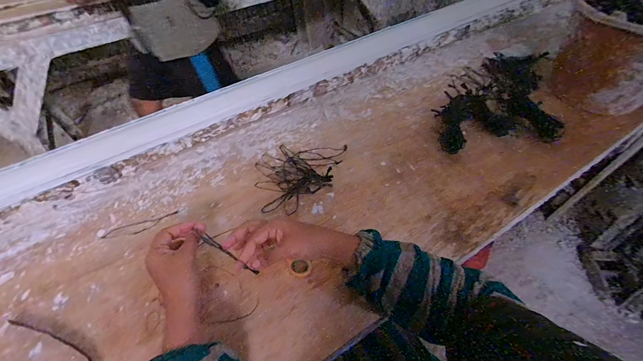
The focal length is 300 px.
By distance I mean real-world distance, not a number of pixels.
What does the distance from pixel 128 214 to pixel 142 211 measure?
25 millimetres

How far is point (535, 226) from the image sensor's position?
141.3cm

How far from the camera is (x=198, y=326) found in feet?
1.262

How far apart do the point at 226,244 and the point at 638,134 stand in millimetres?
1158

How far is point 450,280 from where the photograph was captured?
39.2 cm

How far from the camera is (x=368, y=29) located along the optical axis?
86.54 inches

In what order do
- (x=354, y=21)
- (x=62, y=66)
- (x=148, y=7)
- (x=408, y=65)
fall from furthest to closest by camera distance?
(x=354, y=21) → (x=62, y=66) → (x=148, y=7) → (x=408, y=65)

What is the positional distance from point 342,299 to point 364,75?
563 millimetres

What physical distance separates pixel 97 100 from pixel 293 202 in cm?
212.9

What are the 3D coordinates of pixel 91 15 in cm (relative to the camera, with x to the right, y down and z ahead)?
(-84.1, -60.6, 108.1)

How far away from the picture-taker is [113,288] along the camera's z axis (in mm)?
459

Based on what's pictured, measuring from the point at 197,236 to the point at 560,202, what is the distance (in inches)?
63.06

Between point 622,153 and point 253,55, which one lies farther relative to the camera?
point 253,55

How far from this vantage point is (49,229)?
52.3cm

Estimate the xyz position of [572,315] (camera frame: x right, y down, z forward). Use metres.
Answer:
(1.042, 0.560, 1.227)

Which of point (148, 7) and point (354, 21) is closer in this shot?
point (148, 7)

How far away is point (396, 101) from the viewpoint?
2.438 ft

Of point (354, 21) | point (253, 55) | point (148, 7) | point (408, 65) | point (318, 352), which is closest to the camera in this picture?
point (318, 352)

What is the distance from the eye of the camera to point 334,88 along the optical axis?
73.9cm

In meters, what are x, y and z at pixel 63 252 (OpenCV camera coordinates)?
(-0.435, 0.121, 0.497)

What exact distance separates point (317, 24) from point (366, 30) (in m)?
0.428

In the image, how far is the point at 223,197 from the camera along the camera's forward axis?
22.21 inches

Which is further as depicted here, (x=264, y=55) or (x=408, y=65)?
(x=264, y=55)
